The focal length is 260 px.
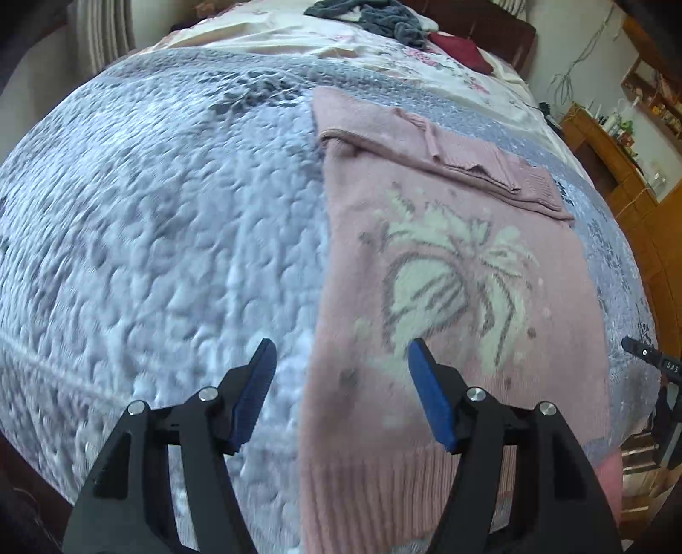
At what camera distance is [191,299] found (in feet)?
0.49

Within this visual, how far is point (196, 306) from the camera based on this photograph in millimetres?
150

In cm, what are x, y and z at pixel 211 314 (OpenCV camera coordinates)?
(-8.4, 2.2, 15.3)

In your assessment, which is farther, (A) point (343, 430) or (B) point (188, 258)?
(B) point (188, 258)

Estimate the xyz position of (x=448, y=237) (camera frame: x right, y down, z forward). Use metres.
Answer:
(0.098, -0.040, 0.228)

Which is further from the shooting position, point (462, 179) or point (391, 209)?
point (462, 179)

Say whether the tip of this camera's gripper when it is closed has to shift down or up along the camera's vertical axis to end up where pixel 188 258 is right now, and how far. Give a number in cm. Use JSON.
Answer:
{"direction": "up", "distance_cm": 5.0}

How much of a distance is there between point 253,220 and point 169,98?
1.004 ft

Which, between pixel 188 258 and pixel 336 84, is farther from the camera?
pixel 336 84

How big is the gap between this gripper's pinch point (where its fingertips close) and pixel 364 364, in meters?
0.03

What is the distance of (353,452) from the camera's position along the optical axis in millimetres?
125

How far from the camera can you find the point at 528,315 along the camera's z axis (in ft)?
0.72

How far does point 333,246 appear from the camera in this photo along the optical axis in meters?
0.19

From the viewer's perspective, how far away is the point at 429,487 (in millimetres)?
129

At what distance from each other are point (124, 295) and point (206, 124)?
0.22 meters

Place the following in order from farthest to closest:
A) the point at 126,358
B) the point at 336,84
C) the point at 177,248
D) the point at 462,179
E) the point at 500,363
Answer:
the point at 336,84 → the point at 462,179 → the point at 500,363 → the point at 177,248 → the point at 126,358

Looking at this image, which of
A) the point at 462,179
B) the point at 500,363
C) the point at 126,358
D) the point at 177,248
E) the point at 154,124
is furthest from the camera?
the point at 462,179

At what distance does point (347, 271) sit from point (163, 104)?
367mm

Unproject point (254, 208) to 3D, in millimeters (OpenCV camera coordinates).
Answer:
(-71, -58, 198)

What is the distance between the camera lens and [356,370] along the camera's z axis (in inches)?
5.78

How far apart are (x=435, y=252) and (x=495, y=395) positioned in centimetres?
13.3

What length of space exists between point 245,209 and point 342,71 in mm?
420

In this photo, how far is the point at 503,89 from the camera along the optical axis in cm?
79.2

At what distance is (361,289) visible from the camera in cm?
17.2

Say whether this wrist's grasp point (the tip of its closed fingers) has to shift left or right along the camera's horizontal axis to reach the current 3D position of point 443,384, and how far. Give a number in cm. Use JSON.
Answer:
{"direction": "right", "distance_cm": 3.6}

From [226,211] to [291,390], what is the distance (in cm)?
14.2

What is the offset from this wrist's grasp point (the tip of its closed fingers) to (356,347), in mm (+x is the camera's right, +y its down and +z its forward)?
(8, 6, 23)
